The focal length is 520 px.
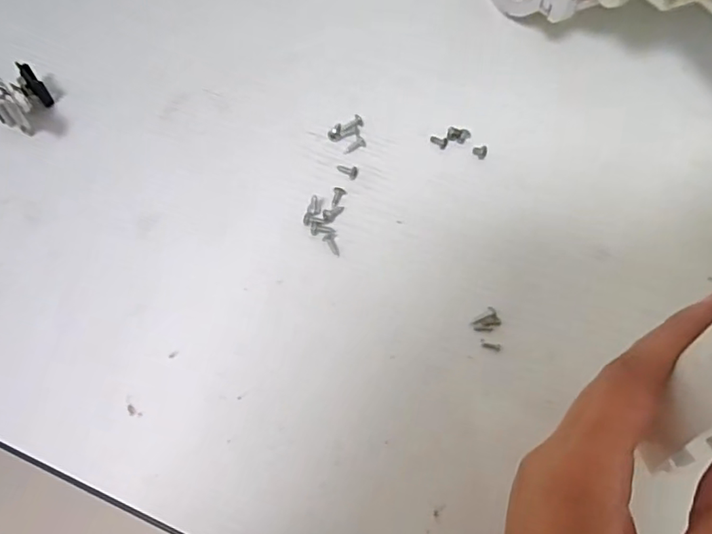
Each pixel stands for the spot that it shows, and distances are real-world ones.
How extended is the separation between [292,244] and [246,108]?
103mm

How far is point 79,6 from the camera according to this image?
402 millimetres

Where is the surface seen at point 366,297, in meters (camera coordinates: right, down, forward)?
(0.004, 0.017, 0.272)

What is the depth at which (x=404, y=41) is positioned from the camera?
1.202ft

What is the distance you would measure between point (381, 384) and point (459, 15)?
0.859 feet

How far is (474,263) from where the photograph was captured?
286 millimetres

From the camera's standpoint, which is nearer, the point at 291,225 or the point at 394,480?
the point at 394,480

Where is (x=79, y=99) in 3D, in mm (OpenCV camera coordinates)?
(-174, -104, 322)

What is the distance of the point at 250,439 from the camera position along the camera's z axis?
0.765 feet

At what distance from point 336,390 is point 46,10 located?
1.209ft

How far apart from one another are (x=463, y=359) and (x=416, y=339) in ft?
0.081

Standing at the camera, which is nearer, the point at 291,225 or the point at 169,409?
the point at 169,409

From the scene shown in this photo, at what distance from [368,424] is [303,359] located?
0.147 feet

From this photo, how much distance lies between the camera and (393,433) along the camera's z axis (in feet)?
0.782

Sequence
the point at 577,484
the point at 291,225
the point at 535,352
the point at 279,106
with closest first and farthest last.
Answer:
1. the point at 577,484
2. the point at 535,352
3. the point at 291,225
4. the point at 279,106

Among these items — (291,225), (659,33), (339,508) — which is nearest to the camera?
(339,508)

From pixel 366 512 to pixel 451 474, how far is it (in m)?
0.042

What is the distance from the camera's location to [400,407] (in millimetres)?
244

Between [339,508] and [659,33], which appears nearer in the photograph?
[339,508]

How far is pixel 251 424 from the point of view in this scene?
23.6 cm

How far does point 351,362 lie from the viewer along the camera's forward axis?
9.94 inches

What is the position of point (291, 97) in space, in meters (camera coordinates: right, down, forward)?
(-0.042, -0.103, 0.334)

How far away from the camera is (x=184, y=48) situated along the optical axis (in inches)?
14.12
